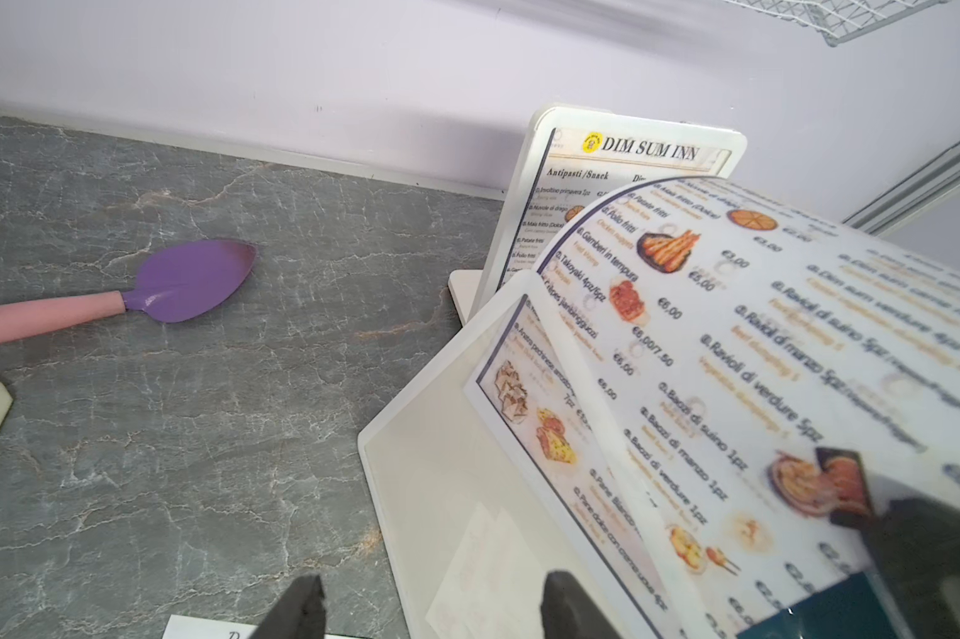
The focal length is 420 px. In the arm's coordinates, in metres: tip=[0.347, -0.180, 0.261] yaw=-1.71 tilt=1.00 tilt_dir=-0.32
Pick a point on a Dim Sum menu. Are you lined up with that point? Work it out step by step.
Dim Sum menu: at (803, 366)
Spot straight below the gripper: (334, 608)
Error right in the picture ~ 0.115 m
Error up in the picture ~ 0.060 m
Picture right, in the arm's axes = (cos(yaw), sin(yaw)) = (cos(-1.71), sin(-1.71)) = (-0.139, -0.990)
Picture up, in the arm's axes = (-sin(yaw), cos(yaw)) = (0.990, -0.139)
Move = error right * picture right + error up * picture up = 0.115 * (-0.139, -0.990) + 0.060 * (0.990, -0.139) = (0.043, -0.122) m
New position = tip + move = (0.347, -0.180) + (0.043, -0.122) = (0.390, -0.302) m
Length of the move = sqrt(0.043**2 + (-0.122)**2) = 0.129 m
Lined up (within 0.02 m)? 0.129 >= 0.02, so no
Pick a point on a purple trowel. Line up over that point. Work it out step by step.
Purple trowel: at (190, 277)
Spot straight below the gripper: (334, 608)
Error right in the picture ~ -0.150 m
Error up in the picture ~ 0.242 m
Picture right, in the arm's axes = (cos(yaw), sin(yaw)) = (cos(-1.71), sin(-1.71)) = (-0.139, -0.990)
Picture up, in the arm's axes = (-sin(yaw), cos(yaw)) = (0.990, -0.139)
Move = error right * picture right + error up * picture up = -0.150 * (-0.139, -0.990) + 0.242 * (0.990, -0.139) = (0.260, 0.115) m
New position = tip + move = (0.347, -0.180) + (0.260, 0.115) = (0.607, -0.065) m
Length of the move = sqrt(0.260**2 + 0.115**2) = 0.284 m
Already lined up (within 0.02 m)? 0.284 >= 0.02, so no
